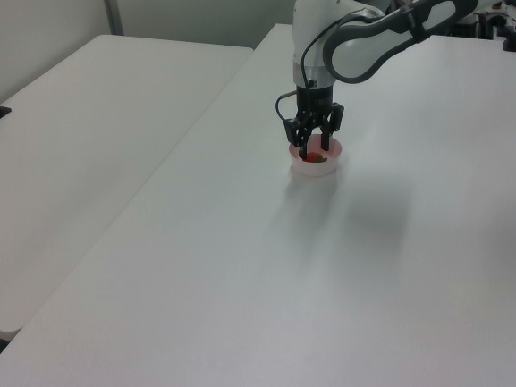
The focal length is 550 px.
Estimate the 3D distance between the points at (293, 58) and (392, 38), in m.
0.23
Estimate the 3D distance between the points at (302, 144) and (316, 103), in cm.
10.5
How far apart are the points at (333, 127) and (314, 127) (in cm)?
5.8
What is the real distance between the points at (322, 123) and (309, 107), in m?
0.07
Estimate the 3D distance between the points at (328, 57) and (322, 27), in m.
0.09
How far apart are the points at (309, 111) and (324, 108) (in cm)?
2.9
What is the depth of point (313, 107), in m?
1.10
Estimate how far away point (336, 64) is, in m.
0.93
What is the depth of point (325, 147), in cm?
120.4
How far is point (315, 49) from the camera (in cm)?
102.2
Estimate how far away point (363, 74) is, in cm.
93.2
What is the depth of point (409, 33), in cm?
88.2
